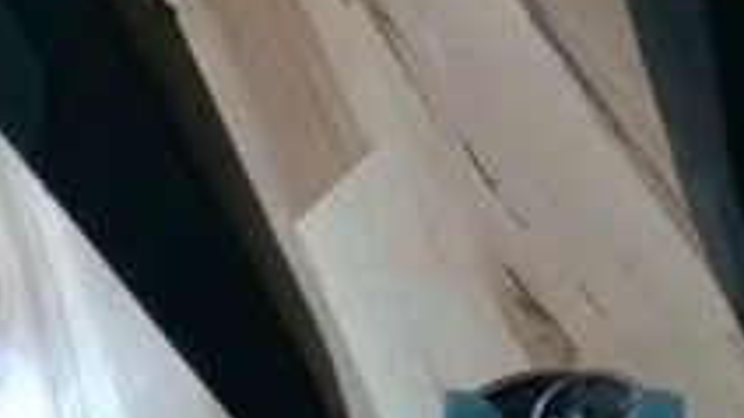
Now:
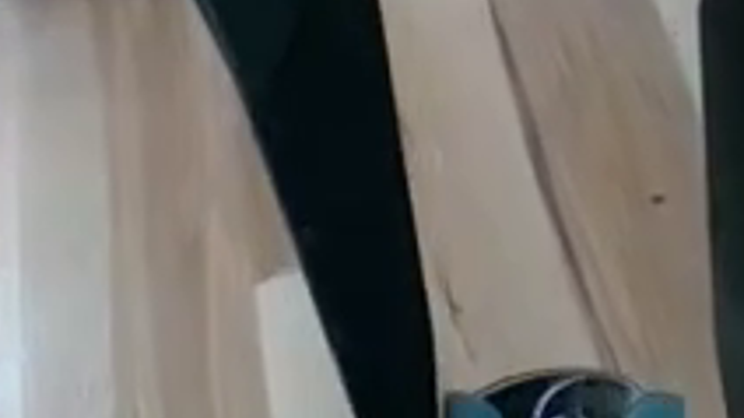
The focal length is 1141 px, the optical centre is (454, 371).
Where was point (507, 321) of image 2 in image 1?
[544, 175]
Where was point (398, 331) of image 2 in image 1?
moved
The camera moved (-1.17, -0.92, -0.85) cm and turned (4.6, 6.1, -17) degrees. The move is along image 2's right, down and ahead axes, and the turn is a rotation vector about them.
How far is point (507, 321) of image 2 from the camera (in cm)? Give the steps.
Same point in image 1: (544, 175)
Lens distortion: small
Corrected for the turn = (544, 175) rotated by (-4.6, -6.1, 17) degrees = (463, 284)
Disparity in x = 463 − 507 = -44 px
Pixels from centre = 463 − 454 = 9 px
Depth = (focal length × move right − pixels from centre × move ahead) / disparity = (1141 × (-1.17) − 9 × (-0.85)) / (-44) = (-1334.97 − (-7.65)) / (-44) = -1327.32 / (-44) = 30.2 cm
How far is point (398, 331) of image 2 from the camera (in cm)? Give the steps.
Same point in image 1: it moved, so can't triangulate
Estimated depth ≈ 9.5 cm
